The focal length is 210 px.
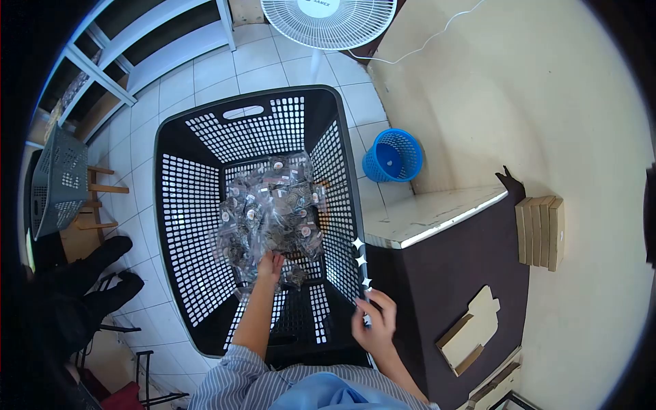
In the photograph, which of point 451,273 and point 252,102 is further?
point 451,273

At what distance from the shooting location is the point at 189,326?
0.331 metres

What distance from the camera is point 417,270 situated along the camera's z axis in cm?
41.2

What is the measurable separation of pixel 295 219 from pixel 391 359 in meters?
0.461

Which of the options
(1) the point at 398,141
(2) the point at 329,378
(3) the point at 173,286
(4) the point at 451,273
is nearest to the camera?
(2) the point at 329,378

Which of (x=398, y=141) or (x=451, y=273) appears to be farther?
(x=398, y=141)

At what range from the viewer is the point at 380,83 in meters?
1.126

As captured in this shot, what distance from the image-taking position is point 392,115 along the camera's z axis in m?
1.162

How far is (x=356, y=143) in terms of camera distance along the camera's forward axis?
1217 mm

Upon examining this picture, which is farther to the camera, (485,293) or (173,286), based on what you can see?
(485,293)

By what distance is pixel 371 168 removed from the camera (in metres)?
1.069

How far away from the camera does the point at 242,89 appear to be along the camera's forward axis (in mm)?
1043

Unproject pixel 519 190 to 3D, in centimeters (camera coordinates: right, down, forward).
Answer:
(59.8, -8.5, 50.4)

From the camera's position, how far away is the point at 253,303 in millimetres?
369

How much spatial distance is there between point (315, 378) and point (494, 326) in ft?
2.128

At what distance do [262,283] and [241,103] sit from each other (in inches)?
15.79

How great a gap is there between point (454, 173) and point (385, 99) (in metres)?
0.642

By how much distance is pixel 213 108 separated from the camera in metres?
0.359

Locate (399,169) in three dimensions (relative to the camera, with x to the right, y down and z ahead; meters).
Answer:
(0.353, -0.269, 1.180)

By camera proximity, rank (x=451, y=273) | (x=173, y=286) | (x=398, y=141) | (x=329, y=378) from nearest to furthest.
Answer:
(x=329, y=378), (x=173, y=286), (x=451, y=273), (x=398, y=141)

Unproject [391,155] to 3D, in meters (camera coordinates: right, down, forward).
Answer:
(0.315, -0.364, 1.219)

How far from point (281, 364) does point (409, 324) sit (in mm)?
317

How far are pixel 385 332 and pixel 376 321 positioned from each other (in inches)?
1.26
